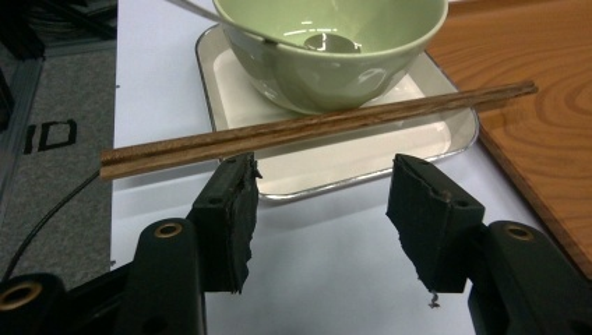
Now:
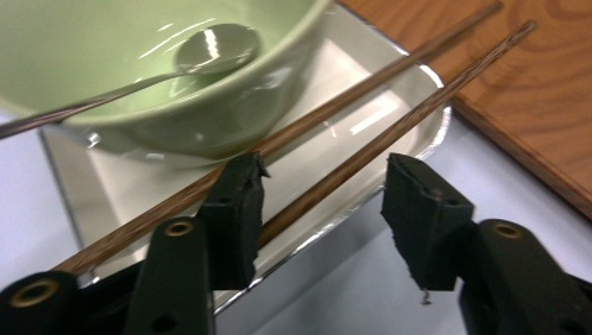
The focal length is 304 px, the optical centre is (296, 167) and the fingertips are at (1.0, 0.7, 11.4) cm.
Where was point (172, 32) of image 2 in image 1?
[308, 27]
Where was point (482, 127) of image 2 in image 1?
[496, 155]
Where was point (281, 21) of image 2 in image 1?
[381, 45]
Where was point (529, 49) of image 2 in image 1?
[545, 122]
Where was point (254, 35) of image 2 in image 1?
[356, 49]
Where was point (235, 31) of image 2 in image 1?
[343, 42]
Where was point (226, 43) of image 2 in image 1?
[334, 47]
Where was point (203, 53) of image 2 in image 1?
[320, 44]
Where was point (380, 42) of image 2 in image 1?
[443, 80]
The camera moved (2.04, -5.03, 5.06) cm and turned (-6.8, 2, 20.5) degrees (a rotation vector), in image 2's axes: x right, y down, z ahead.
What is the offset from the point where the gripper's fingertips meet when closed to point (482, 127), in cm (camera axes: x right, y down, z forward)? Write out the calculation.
In image 1: (496, 155)
Lens distortion: small
Corrected for the turn = (496, 155) rotated by (6.8, -2, -20.5) degrees = (463, 52)
Shift in y = 52 - 127 = -75 px
Pixels from centre = 52 - 167 = -115 px
Depth = (focal length * move down - pixels from centre * move ahead) / shift = (304 * (-5.03) - (-115) * 5.06) / (-75) = (-1529.12 - (-581.9)) / (-75) = -947.22 / (-75) = 12.6 cm
Right of the camera = (x - centre x) * depth / focal length = (482 - 296) * 12.6 / 304 = 7.7 cm
Down from the camera = (y - centre y) * depth / focal length = (127 - 167) * 12.6 / 304 = -1.7 cm
Offset = (right, down, depth) - fingertips = (7.7, -1.7, 12.6) - (1.0, 0.7, 11.4) = (6.7, -2.4, 1.2) cm
Between the fingers? no
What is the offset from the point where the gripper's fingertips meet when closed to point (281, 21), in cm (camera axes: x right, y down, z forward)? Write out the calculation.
In image 1: (381, 45)
Lens distortion: small
Corrected for the turn = (381, 45) rotated by (6.8, -2, -20.5) degrees = (318, -20)
Shift in y = -20 - 21 = -41 px
Pixels from centre = -20 - 167 = -187 px
Depth = (focal length * move down - pixels from centre * move ahead) / shift = (304 * (-5.03) - (-187) * 5.06) / (-41) = (-1529.12 - (-946.22)) / (-41) = -582.9 / (-41) = 14.2 cm
Right of the camera = (x - centre x) * depth / focal length = (281 - 296) * 14.2 / 304 = -0.7 cm
Down from the camera = (y - centre y) * depth / focal length = (21 - 167) * 14.2 / 304 = -6.8 cm
Offset = (right, down, depth) - fingertips = (-0.7, -6.8, 14.2) - (1.0, 0.7, 11.4) = (-1.7, -7.5, 2.8) cm
Between the fingers? no
